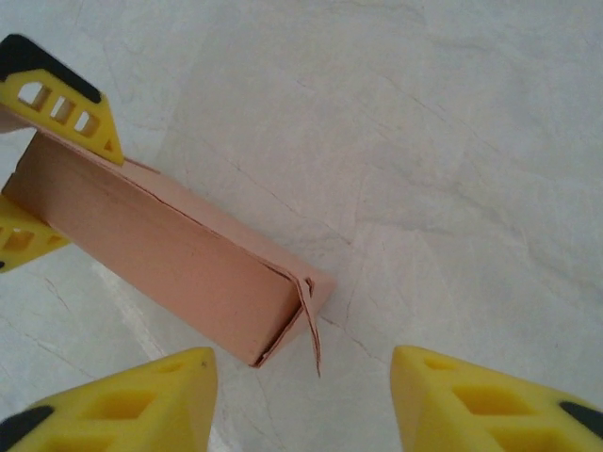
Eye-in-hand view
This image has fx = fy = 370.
**Question:** What's the distance between the paper box @ [180, 255] and the point at [380, 318]? Measure in cm. Reply in plain English.
**Answer:** It's about 14.5 centimeters.

**Question:** Please tell me the depth of the point at [544, 169] as seen from the camera. Measure in cm. Reply in plain English.
**Answer:** 24.8 centimeters.

**Question:** How far off is the point at [340, 331] from whoever took this picture? Measure in cm. Reply in plain English.
**Answer:** 24.2 centimeters from the camera.

**Question:** So how far away from us is the paper box @ [180, 255] in this picture? Measure in cm. Reply in plain English.
**Answer:** It's roughly 14.9 centimeters from the lens.

**Question:** What's the distance between the point at [435, 407] and the point at [267, 393]? Measure in cm. Reply in plain English.
**Answer:** ~19.6 centimeters

**Question:** How far are the point at [62, 314] and the point at [586, 137] from each other? Measure in cm. Reply in plain English.
**Answer:** Roughly 38.7 centimeters.

